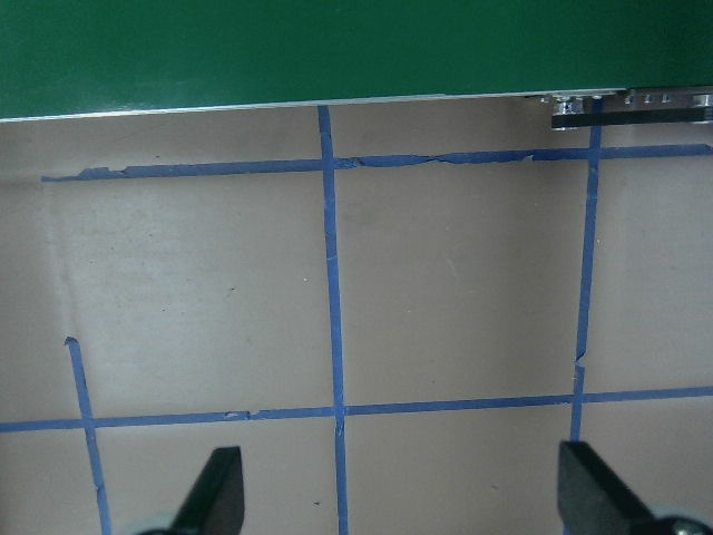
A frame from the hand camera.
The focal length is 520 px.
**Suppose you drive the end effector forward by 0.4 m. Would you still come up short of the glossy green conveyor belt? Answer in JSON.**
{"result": false}

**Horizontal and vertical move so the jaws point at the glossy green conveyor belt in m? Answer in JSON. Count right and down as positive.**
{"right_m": -0.209, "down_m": -0.187}

